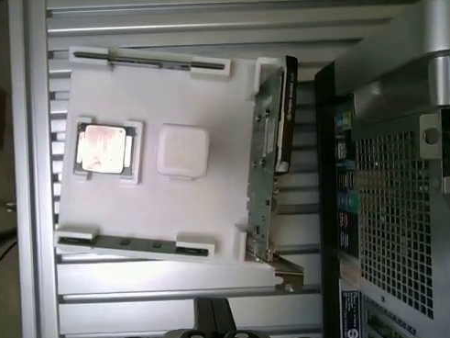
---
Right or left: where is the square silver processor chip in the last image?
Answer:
left
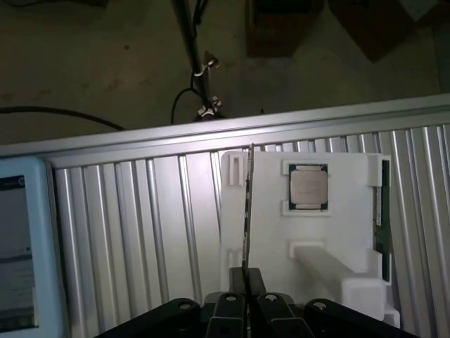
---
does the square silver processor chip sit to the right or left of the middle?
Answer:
right
